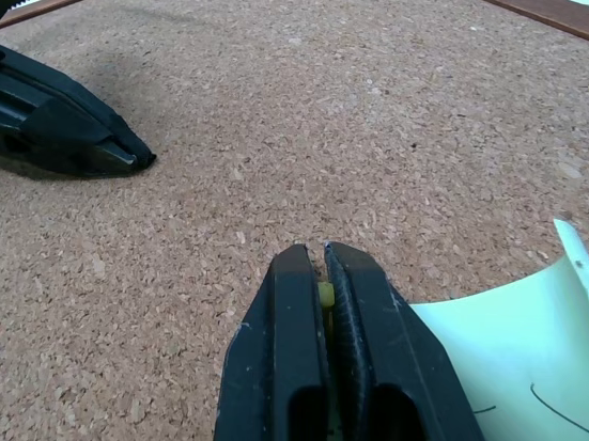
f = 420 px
Between the spot at (206, 22) and the spot at (31, 99), the one that lies farther from the camera is the spot at (206, 22).
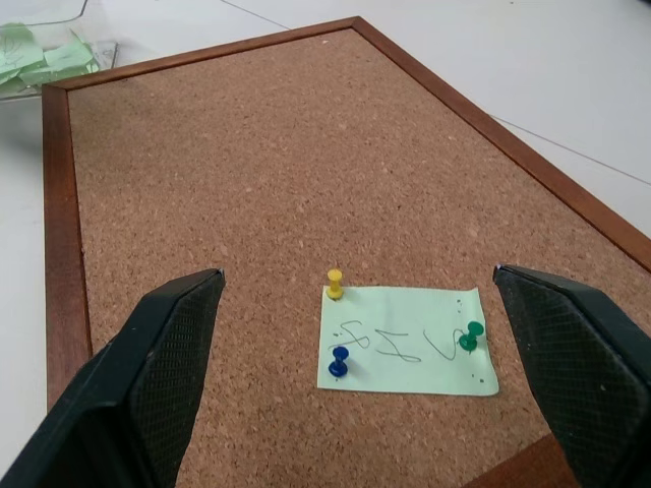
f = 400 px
Between the spot at (229, 137) and the green note located at (406, 353), the one that lies farther from the camera is the spot at (229, 137).
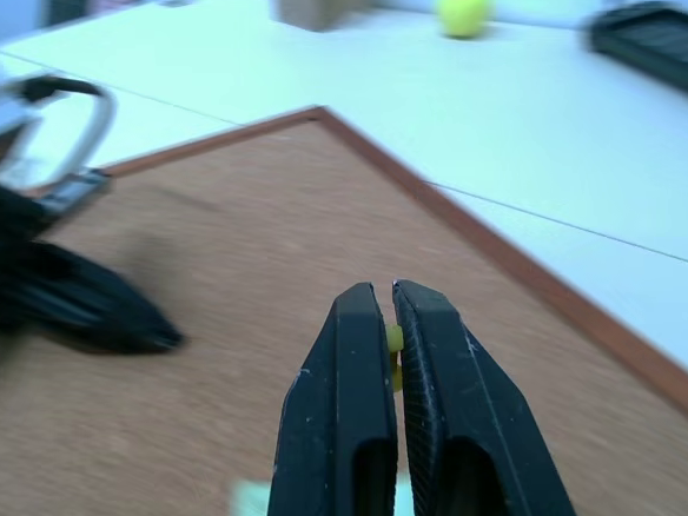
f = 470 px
Between the spot at (392, 477) and the spot at (137, 489), the one that lies farther from the camera is the spot at (137, 489).
